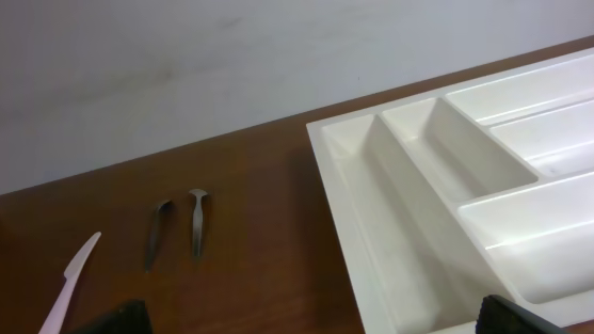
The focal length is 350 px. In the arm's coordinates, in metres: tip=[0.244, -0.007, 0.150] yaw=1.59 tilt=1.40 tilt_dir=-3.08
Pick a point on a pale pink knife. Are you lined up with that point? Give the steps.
Pale pink knife: pixel (49, 332)
Going straight down, the gripper lands: below the image
Offset right in the image ≈ -0.299 m
Offset up in the image ≈ 0.131 m
Image right, in the arm's axes = (cos(yaw), sin(yaw)) = (cos(1.59), sin(1.59)) = (-0.019, 1.000)
Image up, in the arm's axes = (-sin(yaw), cos(yaw)) = (-1.000, -0.019)
Move = offset right * image right + offset up * image up = -0.299 * (-0.019, 1.000) + 0.131 * (-1.000, -0.019) = (-0.125, -0.301) m
Goal = tip + move = (0.244, -0.007) + (-0.125, -0.301) = (0.119, -0.308) m
Length of the move = sqrt((-0.125)^2 + (-0.301)^2) = 0.326 m
Lined up (within 0.02 m)? 0.326 >= 0.02, so no
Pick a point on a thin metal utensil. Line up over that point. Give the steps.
Thin metal utensil: pixel (198, 192)
Going straight down, the gripper lands: below the image
Offset right in the image ≈ -0.200 m
Offset up in the image ≈ 0.326 m
Image right, in the arm's axes = (cos(yaw), sin(yaw)) = (cos(1.59), sin(1.59)) = (-0.019, 1.000)
Image up, in the arm's axes = (-sin(yaw), cos(yaw)) = (-1.000, -0.019)
Move = offset right * image right + offset up * image up = -0.200 * (-0.019, 1.000) + 0.326 * (-1.000, -0.019) = (-0.322, -0.206) m
Goal = tip + move = (0.244, -0.007) + (-0.322, -0.206) = (-0.078, -0.213) m
Length of the move = sqrt((-0.322)^2 + (-0.206)^2) = 0.382 m
Lined up before moving (within 0.02 m)? 0.382 >= 0.02, so no
